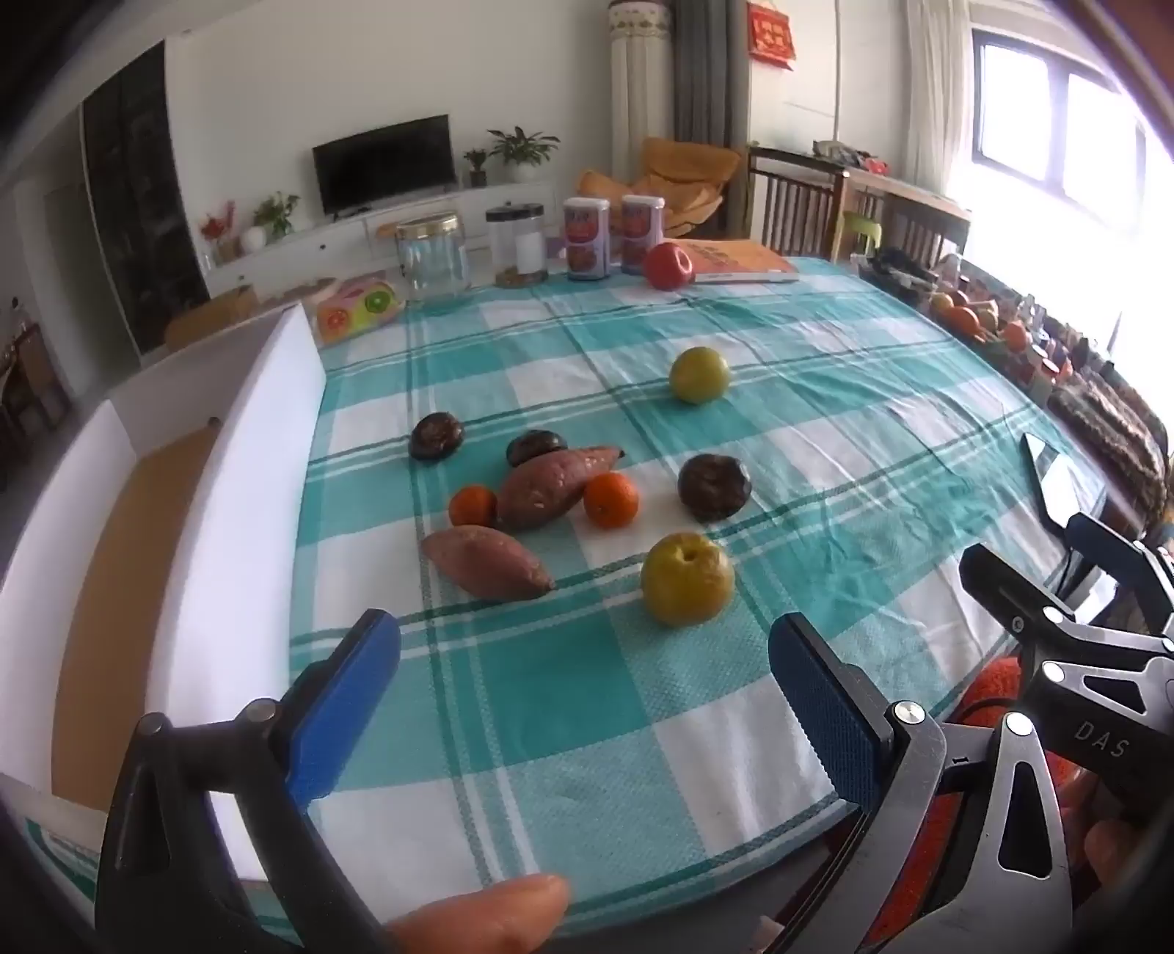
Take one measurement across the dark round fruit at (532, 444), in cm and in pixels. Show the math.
Actual size ≈ 4.0 cm
Opposite edges: (505, 455), (559, 435)
Size in pixels = √((559 − 505)² + (455 − 435)²) = 58 px
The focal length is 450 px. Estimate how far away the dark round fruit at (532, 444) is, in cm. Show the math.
Distance from the camera = focal length × actual size ÷ size in pixels = 450 × 4.0 ÷ 58 = 31.0 cm
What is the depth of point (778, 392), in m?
0.396
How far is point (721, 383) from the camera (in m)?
0.361
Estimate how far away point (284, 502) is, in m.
0.276
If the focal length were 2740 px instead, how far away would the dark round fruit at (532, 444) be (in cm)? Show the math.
Distance from the camera = focal length × actual size ÷ size in pixels = 2740 × 4.0 ÷ 58 = 189.0 cm
